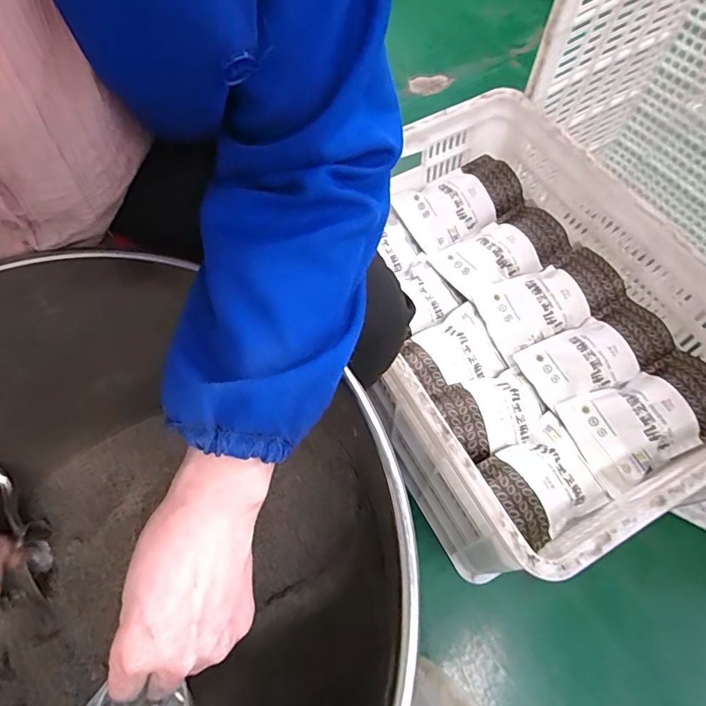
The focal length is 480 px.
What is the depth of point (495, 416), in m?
0.64
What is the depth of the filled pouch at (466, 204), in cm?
83.5
